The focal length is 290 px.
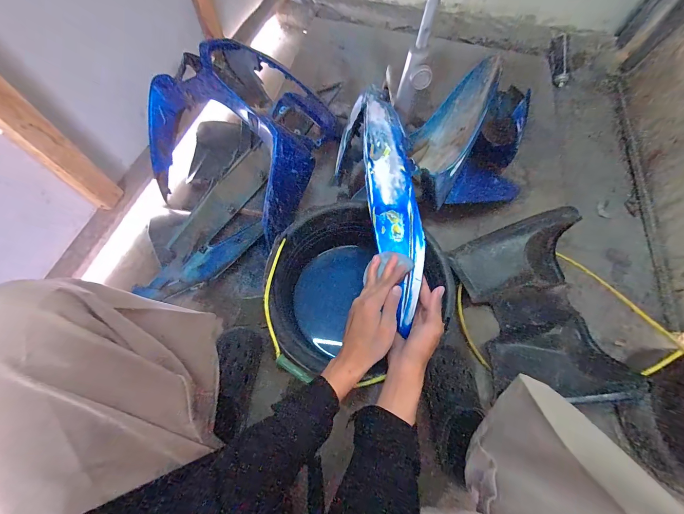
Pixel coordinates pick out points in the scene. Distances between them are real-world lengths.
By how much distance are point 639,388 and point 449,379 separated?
397mm

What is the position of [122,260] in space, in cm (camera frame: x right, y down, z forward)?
(-60.3, 1.1, 79.7)

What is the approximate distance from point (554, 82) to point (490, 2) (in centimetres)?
43.9

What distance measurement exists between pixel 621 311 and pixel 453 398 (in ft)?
1.691

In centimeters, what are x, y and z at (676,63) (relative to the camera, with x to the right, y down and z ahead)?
(108.6, -62.7, 94.1)

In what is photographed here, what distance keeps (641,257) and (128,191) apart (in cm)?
139.6

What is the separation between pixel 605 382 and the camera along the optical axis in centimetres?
63.6

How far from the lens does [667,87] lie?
949 mm

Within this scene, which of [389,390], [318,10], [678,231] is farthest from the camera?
[318,10]

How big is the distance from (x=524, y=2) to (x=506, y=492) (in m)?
1.665

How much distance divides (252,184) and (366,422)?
671 millimetres

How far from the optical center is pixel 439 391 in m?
0.636

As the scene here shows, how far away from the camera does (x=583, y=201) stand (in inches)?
36.28

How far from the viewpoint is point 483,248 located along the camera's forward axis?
73.4cm

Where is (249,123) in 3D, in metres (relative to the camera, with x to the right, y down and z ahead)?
(-0.212, -0.305, 0.662)

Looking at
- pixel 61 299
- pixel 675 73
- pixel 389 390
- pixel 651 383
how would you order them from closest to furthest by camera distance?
1. pixel 61 299
2. pixel 389 390
3. pixel 651 383
4. pixel 675 73

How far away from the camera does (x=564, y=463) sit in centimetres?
32.4

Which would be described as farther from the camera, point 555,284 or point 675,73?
point 675,73

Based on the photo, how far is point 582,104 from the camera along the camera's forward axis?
3.659 ft

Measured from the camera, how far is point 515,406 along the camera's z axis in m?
0.438

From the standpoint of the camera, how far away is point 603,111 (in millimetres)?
1090

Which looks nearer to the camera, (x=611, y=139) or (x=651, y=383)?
(x=651, y=383)

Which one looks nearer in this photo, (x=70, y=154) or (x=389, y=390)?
(x=389, y=390)
